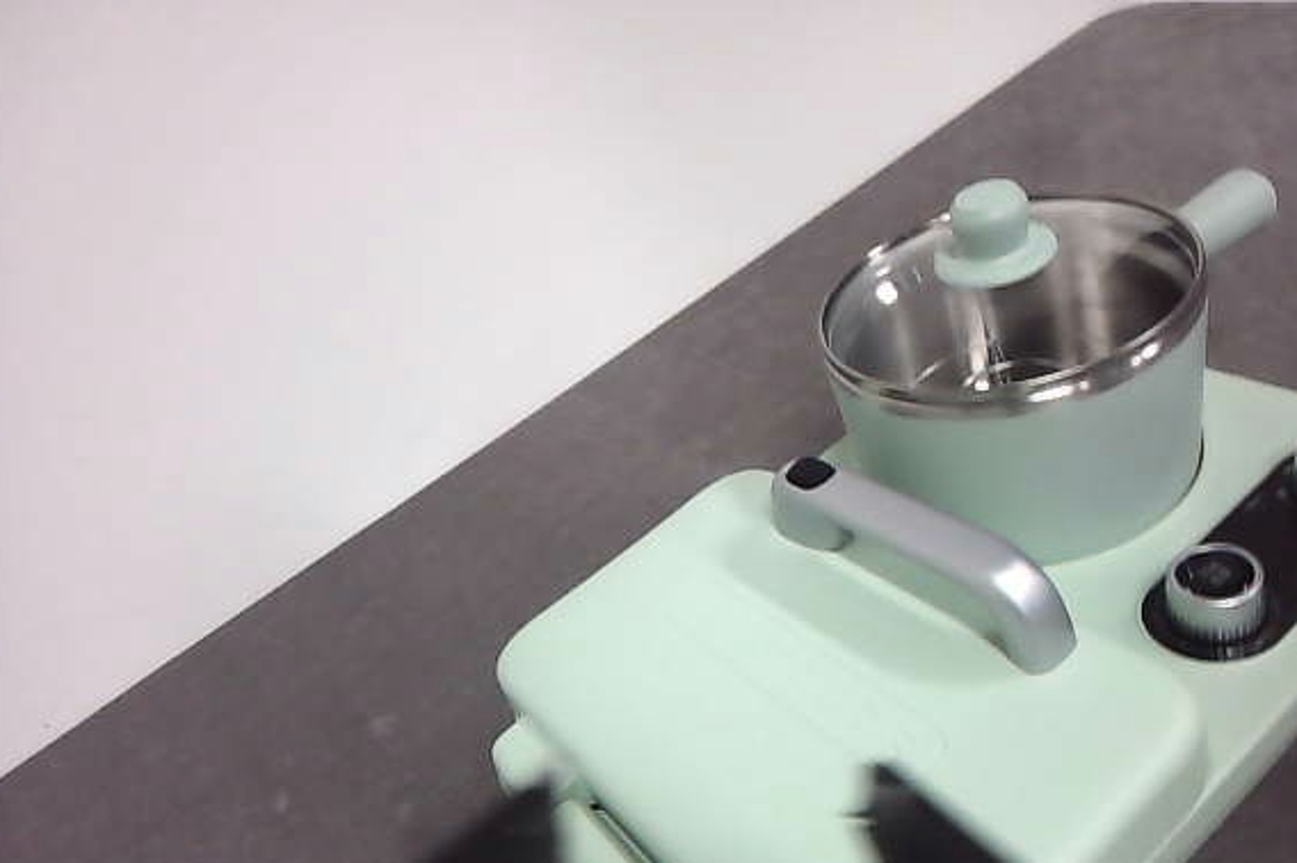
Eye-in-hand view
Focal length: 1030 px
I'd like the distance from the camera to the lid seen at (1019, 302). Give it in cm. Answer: About 44.9 cm.
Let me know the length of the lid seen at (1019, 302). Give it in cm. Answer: Somewhere around 16.0 cm.
